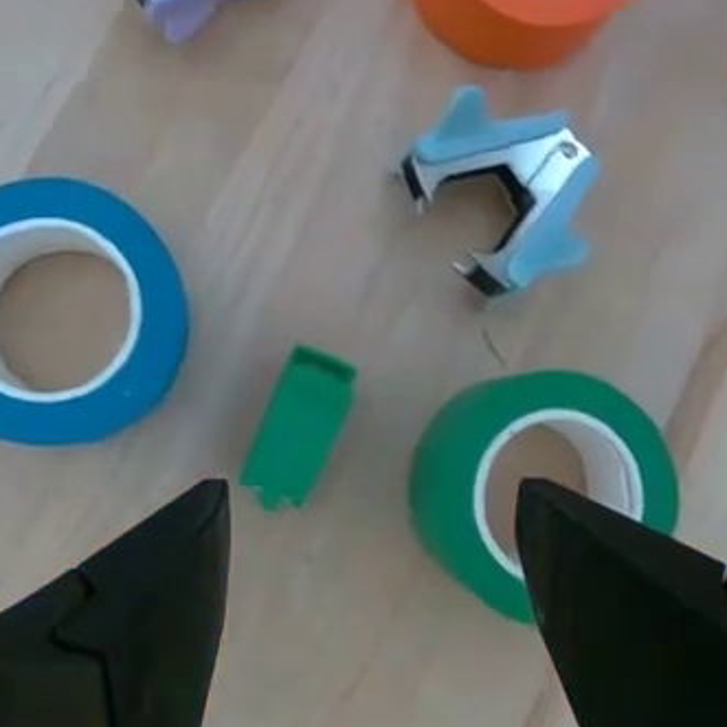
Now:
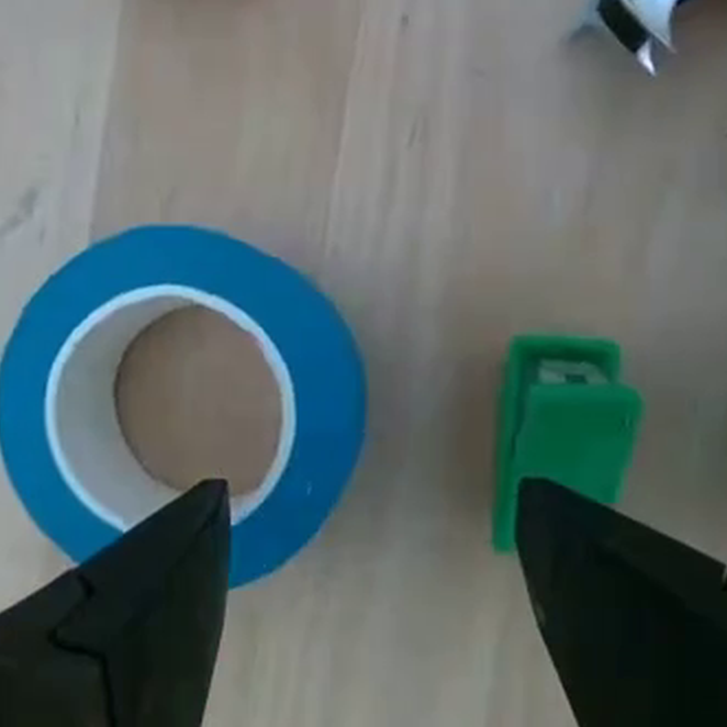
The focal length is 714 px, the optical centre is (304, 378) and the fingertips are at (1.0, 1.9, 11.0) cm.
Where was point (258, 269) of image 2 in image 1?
[146, 235]
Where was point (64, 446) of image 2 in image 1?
out of view
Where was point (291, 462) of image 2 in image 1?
[118, 373]
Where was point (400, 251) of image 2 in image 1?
[243, 267]
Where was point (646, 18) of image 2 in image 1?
[424, 182]
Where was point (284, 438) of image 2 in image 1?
[123, 351]
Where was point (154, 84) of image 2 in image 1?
[112, 90]
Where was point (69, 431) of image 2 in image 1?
out of view
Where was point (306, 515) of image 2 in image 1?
[121, 410]
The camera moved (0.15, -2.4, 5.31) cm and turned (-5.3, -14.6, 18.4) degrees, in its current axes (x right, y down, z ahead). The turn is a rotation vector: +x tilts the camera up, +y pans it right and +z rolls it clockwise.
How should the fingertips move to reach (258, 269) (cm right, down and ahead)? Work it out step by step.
Match in image 1: (146, 235)
Lens distortion: small
Without the rotation = (146, 235) rotated by (5.3, 14.6, -18.4) degrees = (279, 200)
Parallax in y = 200 - 269 = -69 px
Pixels from centre = 200 - 378 = -178 px
Depth = (focal length * move down - pixels from centre * move ahead) / parallax = (714 * (-2.4) - (-178) * 5.31) / (-69) = (-1713.6 - (-945.18)) / (-69) = -768.42 / (-69) = 11.1 cm
Right of the camera = (x - centre x) * depth / focal length = (258 - 304) * 11.1 / 714 = -0.7 cm
Down from the camera = (y - centre y) * depth / focal length = (269 - 378) * 11.1 / 714 = -1.7 cm
From the fingertips = (right, down, depth) - fingertips = (-0.7, -1.7, 11.1) - (1.0, 1.9, 11.0) = (-1.7, -3.6, 0.1) cm
Between the fingers? no
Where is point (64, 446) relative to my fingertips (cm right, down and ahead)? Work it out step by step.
Match in image 1: out of view, so can't triangulate
Depth by eye ≈ 12.0 cm
Right of the camera = (x - centre x) * depth / focal length = (64 - 304) * 12.0 / 714 = -4.0 cm
Down from the camera = (y - centre y) * depth / focal length = (446 - 378) * 12.0 / 714 = 1.1 cm
From the fingertips = (right, down, depth) - fingertips = (-4.0, 1.1, 12.0) - (1.0, 1.9, 11.0) = (-5.0, -0.8, 1.0) cm
Between the fingers? no
